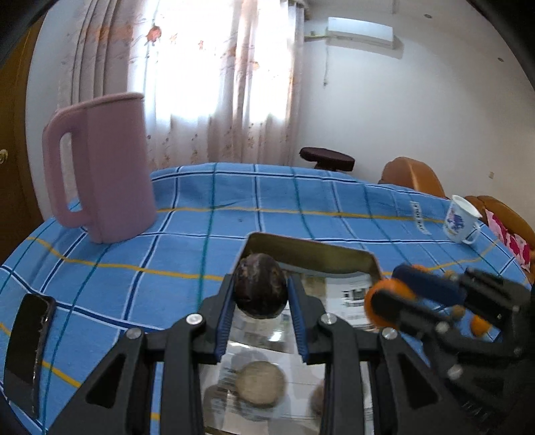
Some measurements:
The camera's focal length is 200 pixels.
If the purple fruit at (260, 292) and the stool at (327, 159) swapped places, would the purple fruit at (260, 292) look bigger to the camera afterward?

no

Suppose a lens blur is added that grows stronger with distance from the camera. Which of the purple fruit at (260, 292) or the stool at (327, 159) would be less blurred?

the purple fruit

